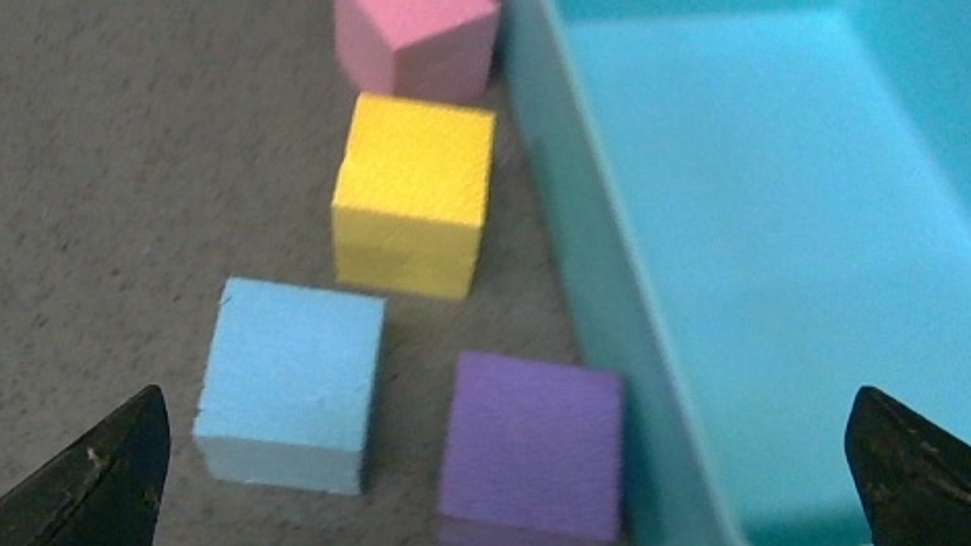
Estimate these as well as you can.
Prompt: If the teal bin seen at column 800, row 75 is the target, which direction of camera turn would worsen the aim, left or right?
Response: Left.

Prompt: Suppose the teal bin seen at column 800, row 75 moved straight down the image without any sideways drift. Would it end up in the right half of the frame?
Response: Yes.

